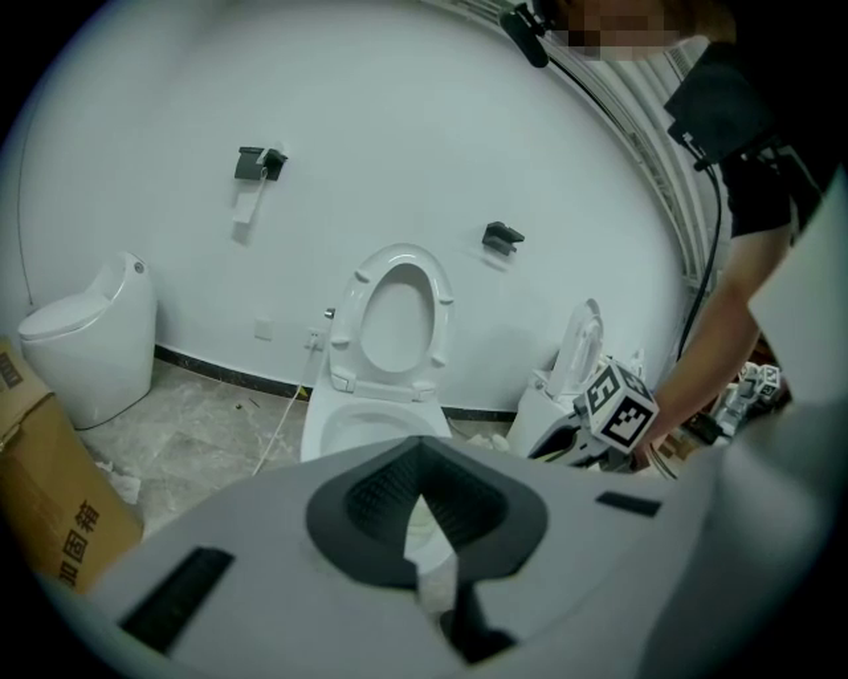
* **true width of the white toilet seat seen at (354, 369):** 333 millimeters.
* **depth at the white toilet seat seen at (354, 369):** 545 millimeters.
